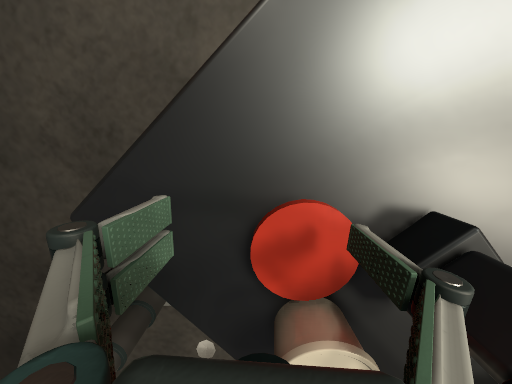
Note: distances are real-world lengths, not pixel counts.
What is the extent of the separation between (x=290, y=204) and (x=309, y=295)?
0.400 ft

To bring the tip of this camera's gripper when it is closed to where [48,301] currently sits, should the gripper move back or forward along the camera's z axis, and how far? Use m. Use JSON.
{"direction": "back", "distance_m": 0.112}

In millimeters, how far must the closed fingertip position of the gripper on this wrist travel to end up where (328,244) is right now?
94

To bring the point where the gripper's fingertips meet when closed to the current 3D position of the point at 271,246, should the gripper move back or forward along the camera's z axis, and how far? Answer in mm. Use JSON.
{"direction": "forward", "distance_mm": 45}

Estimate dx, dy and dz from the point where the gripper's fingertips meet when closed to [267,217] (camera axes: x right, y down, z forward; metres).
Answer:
(0.010, -0.008, 0.037)

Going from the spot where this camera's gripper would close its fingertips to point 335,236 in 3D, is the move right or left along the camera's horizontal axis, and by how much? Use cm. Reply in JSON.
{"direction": "right", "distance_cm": 8.8}

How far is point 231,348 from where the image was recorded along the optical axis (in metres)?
0.27

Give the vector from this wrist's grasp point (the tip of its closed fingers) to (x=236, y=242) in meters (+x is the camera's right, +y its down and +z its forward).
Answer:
(-0.028, 0.027, 0.060)

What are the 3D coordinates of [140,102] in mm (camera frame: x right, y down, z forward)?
(-655, -508, 1041)

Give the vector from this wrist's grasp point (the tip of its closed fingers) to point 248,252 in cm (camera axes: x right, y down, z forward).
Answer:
(-1.3, 4.0, 6.3)

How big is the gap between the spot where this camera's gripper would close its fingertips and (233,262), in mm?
93

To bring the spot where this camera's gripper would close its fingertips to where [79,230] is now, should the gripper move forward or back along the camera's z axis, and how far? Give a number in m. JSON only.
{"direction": "back", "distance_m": 0.078}

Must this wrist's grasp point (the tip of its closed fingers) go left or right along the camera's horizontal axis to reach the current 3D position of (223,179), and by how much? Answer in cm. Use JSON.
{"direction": "left", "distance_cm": 4.1}

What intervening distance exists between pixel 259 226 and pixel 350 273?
125mm

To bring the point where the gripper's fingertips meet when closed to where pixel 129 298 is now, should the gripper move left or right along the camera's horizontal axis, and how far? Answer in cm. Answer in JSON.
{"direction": "left", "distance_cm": 8.7}

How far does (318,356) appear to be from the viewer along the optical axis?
0.18 metres

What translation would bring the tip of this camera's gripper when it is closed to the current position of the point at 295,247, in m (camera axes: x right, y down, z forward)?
(0.043, 0.028, 0.044)

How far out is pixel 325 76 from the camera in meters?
0.19

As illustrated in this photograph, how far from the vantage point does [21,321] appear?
4.733 ft

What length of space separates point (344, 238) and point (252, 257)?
109 millimetres
